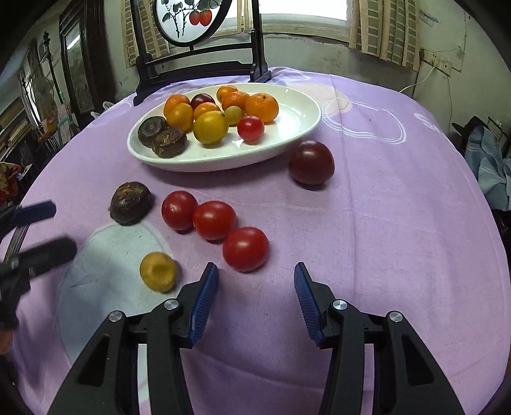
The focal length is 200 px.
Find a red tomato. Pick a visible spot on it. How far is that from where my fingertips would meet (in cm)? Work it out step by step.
Where the fingertips would meet: at (258, 271), depth ≈ 12.9 cm
Red tomato: at (213, 218), depth ≈ 13.2 cm
Ahead = object depth − fingertip depth = 13.2 − 12.9 = 0.3 cm
Right of the fingertips ≈ -3.0 cm
Down from the fingertips ≈ -3.6 cm
Total distance = √(ahead² + right² + down²) = √(0.3² + (-3.0)² + (-3.6)²) = 4.7 cm
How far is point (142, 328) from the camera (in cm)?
6.3
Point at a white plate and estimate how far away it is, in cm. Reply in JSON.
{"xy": [299, 117], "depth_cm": 23.7}
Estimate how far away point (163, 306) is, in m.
0.072
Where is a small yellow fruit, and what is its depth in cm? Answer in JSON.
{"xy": [158, 268], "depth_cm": 11.2}
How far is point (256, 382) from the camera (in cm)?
8.6
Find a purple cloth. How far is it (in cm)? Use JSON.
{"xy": [401, 232], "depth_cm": 13.5}
